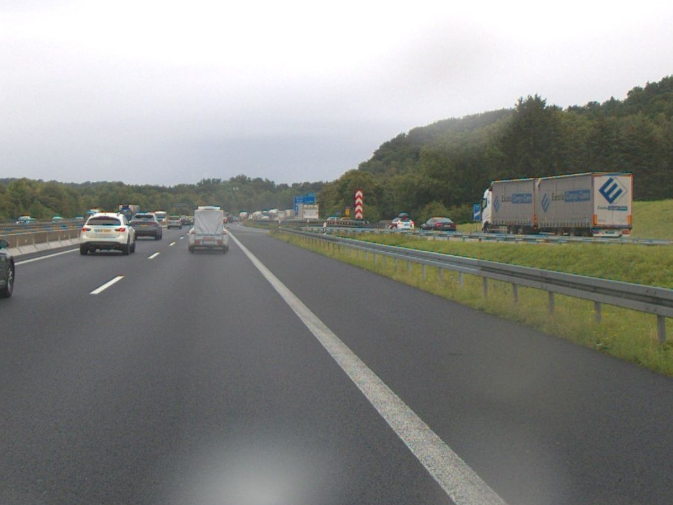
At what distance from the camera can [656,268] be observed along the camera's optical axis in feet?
73.2

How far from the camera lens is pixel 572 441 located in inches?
289

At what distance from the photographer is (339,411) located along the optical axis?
329 inches

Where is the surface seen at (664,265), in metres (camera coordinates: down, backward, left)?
(0.23, -22.25, -6.78)

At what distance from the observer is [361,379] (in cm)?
1008

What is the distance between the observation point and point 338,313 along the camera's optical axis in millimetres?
17153

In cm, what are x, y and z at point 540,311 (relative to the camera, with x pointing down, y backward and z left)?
(87, -1631, -312)

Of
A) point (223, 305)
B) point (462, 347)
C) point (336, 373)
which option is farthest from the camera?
point (223, 305)

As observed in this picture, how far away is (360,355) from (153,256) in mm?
28487

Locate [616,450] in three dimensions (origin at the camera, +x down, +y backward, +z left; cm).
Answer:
(128, -727, -189)

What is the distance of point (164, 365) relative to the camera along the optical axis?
1075cm

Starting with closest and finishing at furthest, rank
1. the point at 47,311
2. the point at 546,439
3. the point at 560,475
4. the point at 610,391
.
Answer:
the point at 560,475 → the point at 546,439 → the point at 610,391 → the point at 47,311

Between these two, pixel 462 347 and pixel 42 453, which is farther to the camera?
pixel 462 347

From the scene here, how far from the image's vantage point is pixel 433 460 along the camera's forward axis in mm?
6777

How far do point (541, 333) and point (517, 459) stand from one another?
783 centimetres

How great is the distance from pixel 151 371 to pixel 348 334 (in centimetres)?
441

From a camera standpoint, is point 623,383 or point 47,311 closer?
point 623,383

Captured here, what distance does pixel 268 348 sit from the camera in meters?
12.2

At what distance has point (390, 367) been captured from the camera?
1080 cm

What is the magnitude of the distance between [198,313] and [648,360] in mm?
7488

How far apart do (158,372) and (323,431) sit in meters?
3.08

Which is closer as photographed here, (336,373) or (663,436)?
(663,436)

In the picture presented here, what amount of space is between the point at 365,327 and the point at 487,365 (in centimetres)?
397
